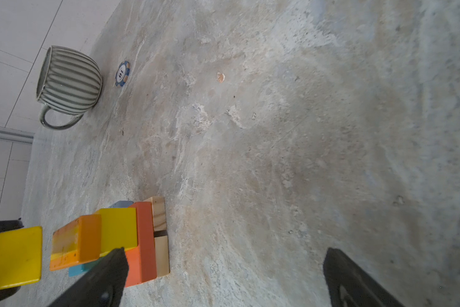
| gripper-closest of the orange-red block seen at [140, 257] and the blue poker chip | the orange-red block |
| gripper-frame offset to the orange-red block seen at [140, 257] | left 66 mm / down 67 mm / forward 51 mm |
